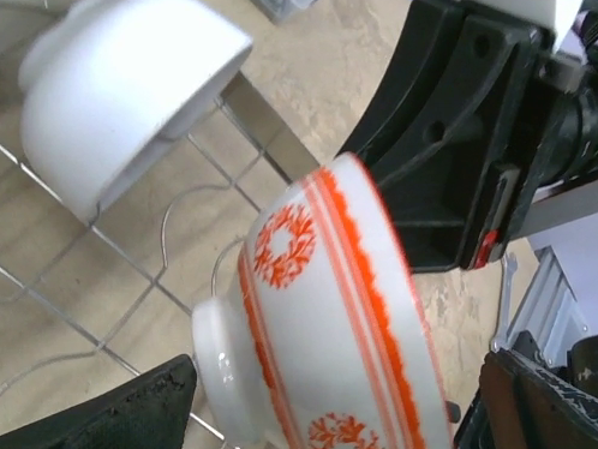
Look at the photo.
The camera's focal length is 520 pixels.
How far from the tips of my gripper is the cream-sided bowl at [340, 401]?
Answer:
The cream-sided bowl at [340, 401] is 24 millimetres away.
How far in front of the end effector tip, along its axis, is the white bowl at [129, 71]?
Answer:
Looks like 96 millimetres.
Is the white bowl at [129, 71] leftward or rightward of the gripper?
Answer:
The answer is left.
